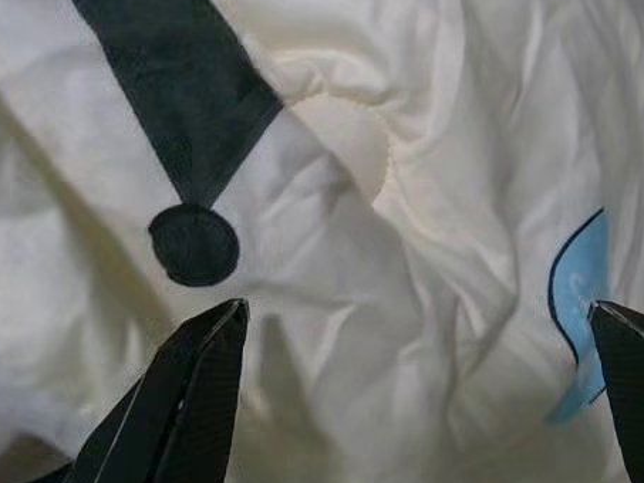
Please report the distance between the lens and pixel (448, 286). Use cm. Use a full sentence. Looking through the camera, pixel (448, 286) is about 15.8 cm away.
What's the camera's distance to pixel (550, 269), in cm? Use a full sentence. From the viewpoint of this photo, pixel (550, 269) is 17.8 cm away.
camera-to-pixel (245, 66) minus camera-to-pixel (198, 455), in cm? Use a full sentence. How much farther pixel (245, 66) is than pixel (198, 455) from the camera: 5.2 cm.
In terms of depth, which comes first from the camera: pixel (499, 361) or pixel (84, 46)? Use a full sentence. Of pixel (84, 46) and pixel (499, 361), the one nearer the lens is pixel (84, 46).
I'd like the distance from the camera to pixel (474, 14). Use cm. Use a full sentence. The z-distance from the camera to pixel (474, 14) is 16.8 cm.
